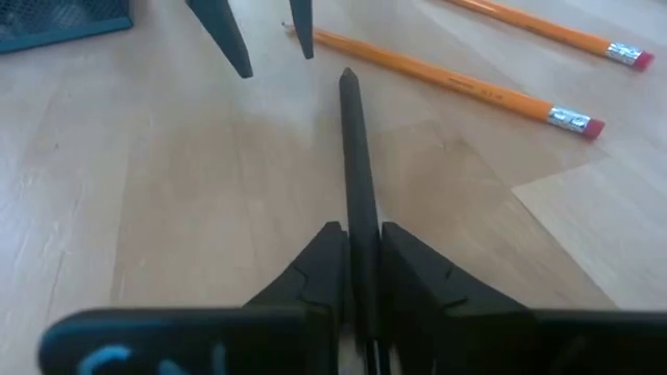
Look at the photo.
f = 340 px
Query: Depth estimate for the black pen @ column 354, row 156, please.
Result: 10.9 centimetres
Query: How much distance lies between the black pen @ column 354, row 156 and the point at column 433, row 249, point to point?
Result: 4.0 centimetres
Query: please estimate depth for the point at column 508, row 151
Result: 11.1 centimetres
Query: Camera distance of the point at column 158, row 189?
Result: 10.7 centimetres
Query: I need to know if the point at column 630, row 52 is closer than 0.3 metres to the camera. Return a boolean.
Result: true
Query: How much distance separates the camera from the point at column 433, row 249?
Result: 8.4 centimetres
